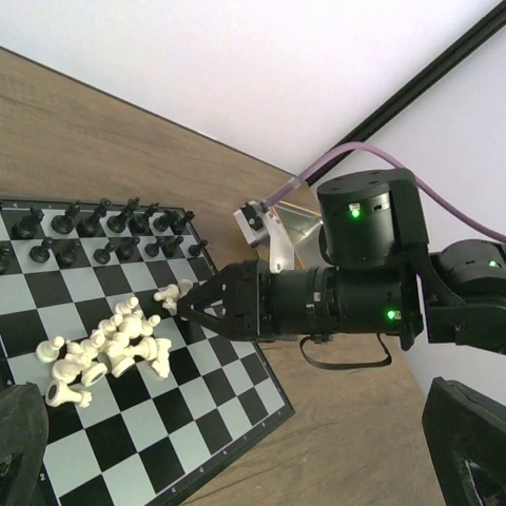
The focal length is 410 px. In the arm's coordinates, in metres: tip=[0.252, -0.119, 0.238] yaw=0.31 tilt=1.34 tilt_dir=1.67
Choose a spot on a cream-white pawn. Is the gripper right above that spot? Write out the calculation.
Cream-white pawn: at (46, 352)
Where the gripper would land: below the image
Offset right in the image ≈ 0.003 m
Offset up in the image ≈ 0.123 m
Image right, in the arm's axes = (cos(yaw), sin(yaw)) = (cos(0.31), sin(0.31)) = (0.952, 0.305)
Image up, in the arm's axes = (-sin(yaw), cos(yaw)) = (-0.305, 0.952)
Move = offset right × image right + offset up × image up = 0.003 × (0.952, 0.305) + 0.123 × (-0.305, 0.952) = (-0.035, 0.118) m
Goal = tip + move = (0.252, -0.119) + (-0.035, 0.118) = (0.217, -0.001) m
Length of the move = √((-0.035)² + 0.118²) = 0.123 m
Lined up (within 0.02 m)? 0.123 ≥ 0.02, so no
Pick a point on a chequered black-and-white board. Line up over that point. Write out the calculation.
Chequered black-and-white board: at (152, 436)
Where the gripper would land: below the image
Offset right in the image ≈ 0.101 m
Offset up in the image ≈ 0.094 m
Image right, in the arm's axes = (cos(yaw), sin(yaw)) = (cos(0.31), sin(0.31)) = (0.952, 0.305)
Image up, in the arm's axes = (-sin(yaw), cos(yaw)) = (-0.305, 0.952)
Move = offset right × image right + offset up × image up = 0.101 × (0.952, 0.305) + 0.094 × (-0.305, 0.952) = (0.067, 0.120) m
Goal = tip + move = (0.252, -0.119) + (0.067, 0.120) = (0.319, 0.001) m
Length of the move = √(0.067² + 0.120²) = 0.137 m
Lined up to begin with (within 0.02 m)? 0.137 ≥ 0.02, so no
